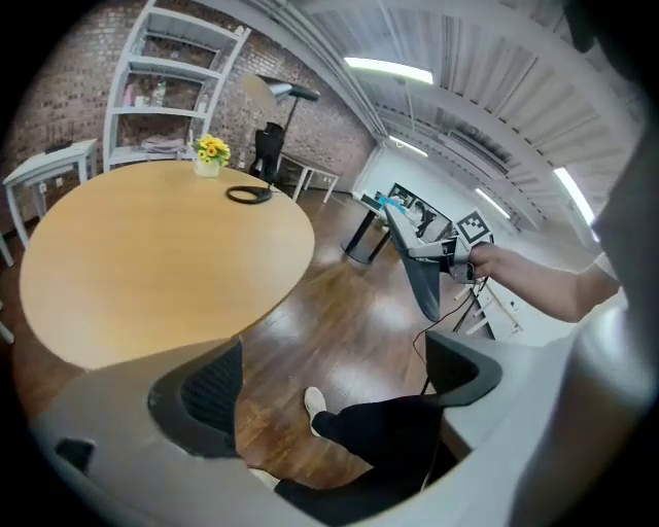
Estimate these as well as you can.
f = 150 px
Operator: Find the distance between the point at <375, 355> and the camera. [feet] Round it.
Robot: 4 feet
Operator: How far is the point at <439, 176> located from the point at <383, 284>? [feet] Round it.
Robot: 17 feet
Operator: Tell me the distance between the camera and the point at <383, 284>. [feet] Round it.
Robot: 7 feet
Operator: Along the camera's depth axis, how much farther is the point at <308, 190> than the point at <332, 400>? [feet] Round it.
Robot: 10 feet
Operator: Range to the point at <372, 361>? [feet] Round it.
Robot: 4 feet
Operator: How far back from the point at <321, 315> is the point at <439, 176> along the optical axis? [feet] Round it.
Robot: 11 feet
